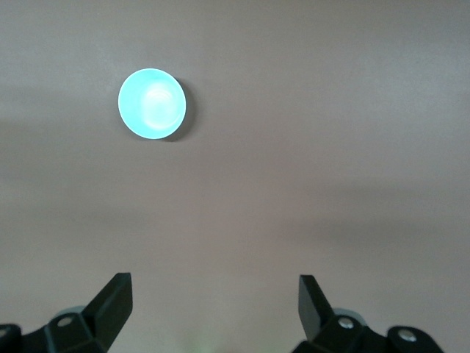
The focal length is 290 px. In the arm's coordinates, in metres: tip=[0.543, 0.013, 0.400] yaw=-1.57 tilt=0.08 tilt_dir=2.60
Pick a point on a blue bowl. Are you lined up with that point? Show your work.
Blue bowl: pixel (150, 99)
Going straight down, the gripper lands at: (237, 170)
Offset right in the image ≈ -0.159 m
Offset up in the image ≈ 0.136 m
Image right, in the arm's axes = (cos(yaw), sin(yaw)) = (cos(-1.57), sin(-1.57)) = (0.001, -1.000)
Image up, in the arm's axes = (-sin(yaw), cos(yaw)) = (1.000, 0.001)
Move = offset right * image right + offset up * image up = -0.159 * (0.001, -1.000) + 0.136 * (1.000, 0.001) = (0.136, 0.159) m
New position = tip + move = (0.543, 0.013) + (0.136, 0.159) = (0.679, 0.172) m
Distance to move = sqrt(0.136^2 + 0.159^2) = 0.209 m
Lined up (within 0.02 m)? 0.209 >= 0.02, so no
